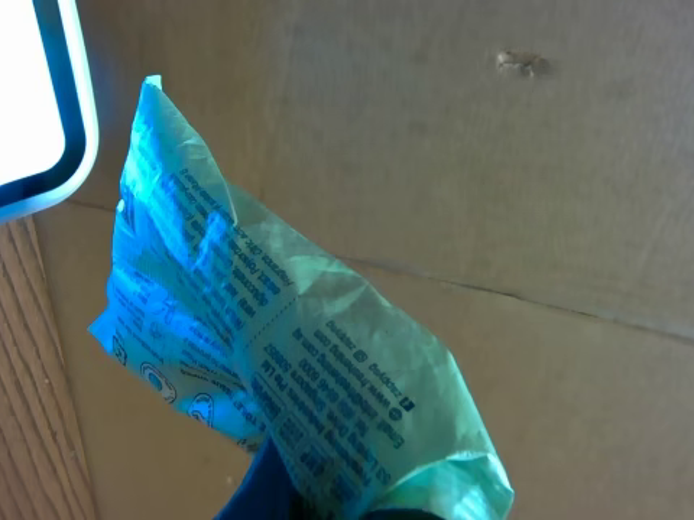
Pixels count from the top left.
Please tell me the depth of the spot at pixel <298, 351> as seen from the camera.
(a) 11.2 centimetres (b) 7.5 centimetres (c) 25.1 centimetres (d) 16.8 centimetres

(b)

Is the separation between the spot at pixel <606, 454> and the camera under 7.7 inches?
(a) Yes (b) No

(b)

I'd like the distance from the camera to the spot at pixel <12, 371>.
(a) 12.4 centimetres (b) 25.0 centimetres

(b)

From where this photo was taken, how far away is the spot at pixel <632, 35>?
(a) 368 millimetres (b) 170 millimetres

(b)

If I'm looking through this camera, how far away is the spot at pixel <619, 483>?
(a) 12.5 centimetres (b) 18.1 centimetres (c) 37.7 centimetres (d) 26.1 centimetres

(d)

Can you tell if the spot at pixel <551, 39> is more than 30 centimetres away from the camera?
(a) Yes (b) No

(b)

